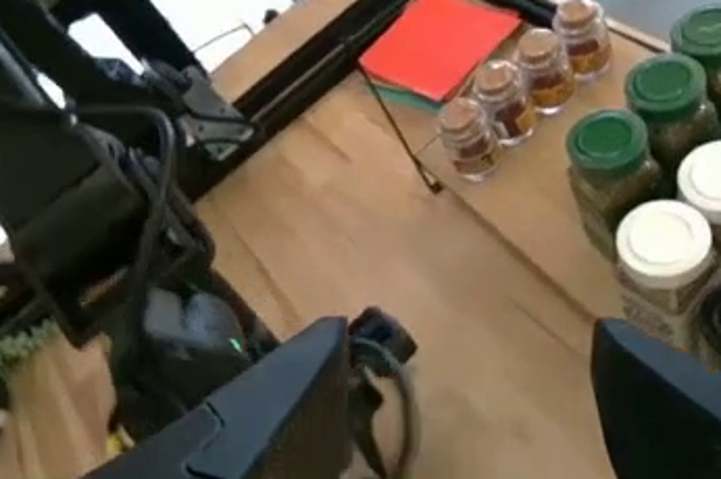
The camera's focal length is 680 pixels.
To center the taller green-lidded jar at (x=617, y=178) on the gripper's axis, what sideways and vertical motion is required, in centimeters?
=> right by 10.4 cm, down by 5.0 cm
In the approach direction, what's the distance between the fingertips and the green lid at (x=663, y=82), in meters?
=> 0.295 m
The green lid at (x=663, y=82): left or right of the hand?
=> right
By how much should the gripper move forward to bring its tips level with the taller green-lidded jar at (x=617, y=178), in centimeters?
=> 26.7 cm
